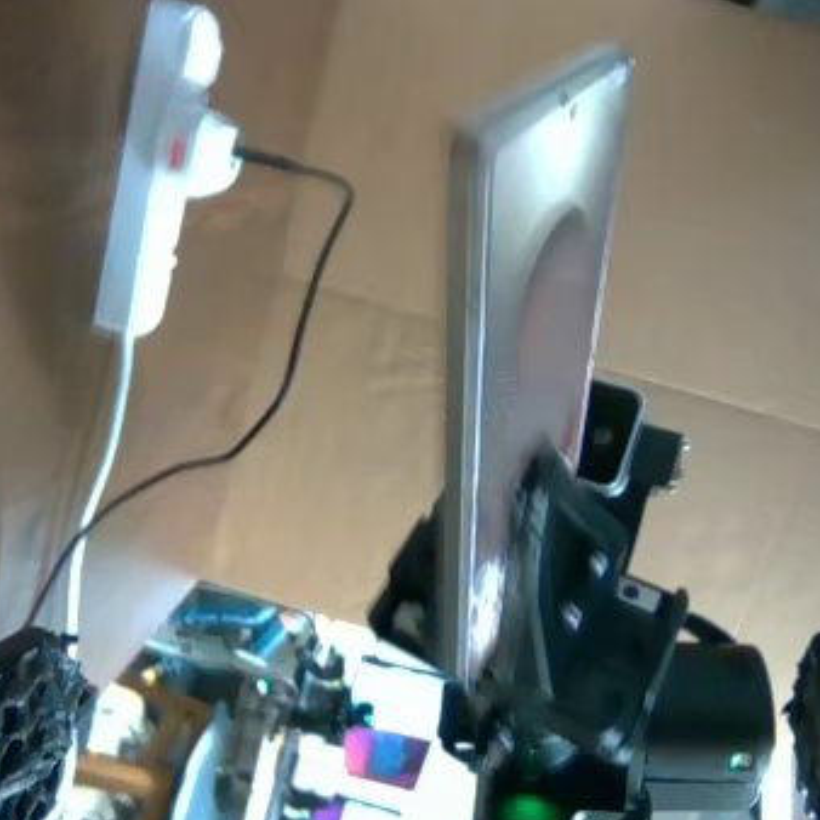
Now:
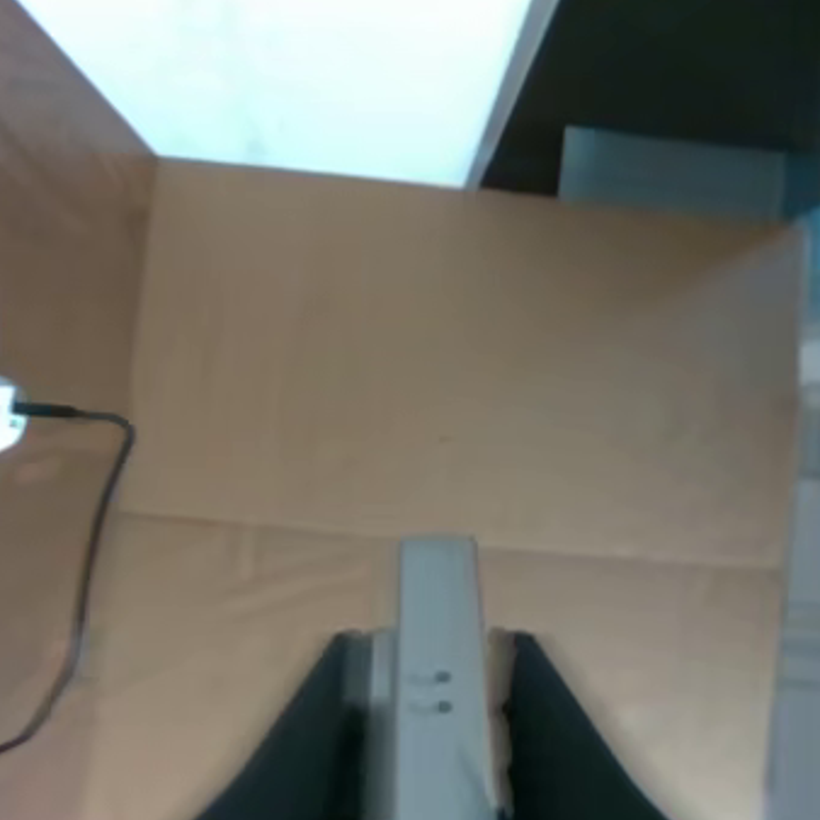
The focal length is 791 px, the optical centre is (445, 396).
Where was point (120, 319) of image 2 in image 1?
[305, 80]
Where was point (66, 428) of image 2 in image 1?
[250, 183]
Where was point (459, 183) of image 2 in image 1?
out of view
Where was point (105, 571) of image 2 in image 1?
[259, 328]
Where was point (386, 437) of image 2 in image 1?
hidden
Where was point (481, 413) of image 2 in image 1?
[648, 241]
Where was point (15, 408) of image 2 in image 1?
[235, 151]
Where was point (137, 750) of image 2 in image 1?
[267, 493]
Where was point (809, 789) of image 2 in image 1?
out of view
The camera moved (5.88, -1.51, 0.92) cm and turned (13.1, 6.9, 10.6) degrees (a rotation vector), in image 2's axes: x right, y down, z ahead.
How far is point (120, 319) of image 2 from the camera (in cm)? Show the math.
In image 1: (305, 80)
Lens distortion: small
With the camera's turn undone = (305, 80) rotated by (-13.1, -6.9, -10.6) degrees = (177, 306)
Disparity in x = 177 - 120 = 57 px
Pixels from centre = 177 - 445 = -268 px
Depth = (focal length * move right - pixels from centre * move ahead) / disparity = (791 * 5.88 - (-268) * 0.92) / 57 = (4651.08 - (-246.56)) / 57 = 4897.64 / 57 = 85.9 cm
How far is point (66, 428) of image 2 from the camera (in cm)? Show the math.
In image 1: (250, 183)
Lens distortion: small
With the camera's turn undone = (250, 183) rotated by (-13.1, -6.9, -10.6) degrees = (133, 412)
Disparity in x = 133 - 66 = 67 px
Pixels from centre = 133 - 445 = -312 px
Depth = (focal length * move right - pixels from centre * move ahead) / disparity = (791 * 5.88 - (-312) * 0.92) / 67 = (4651.08 - (-287.04)) / 67 = 4938.12 / 67 = 73.7 cm
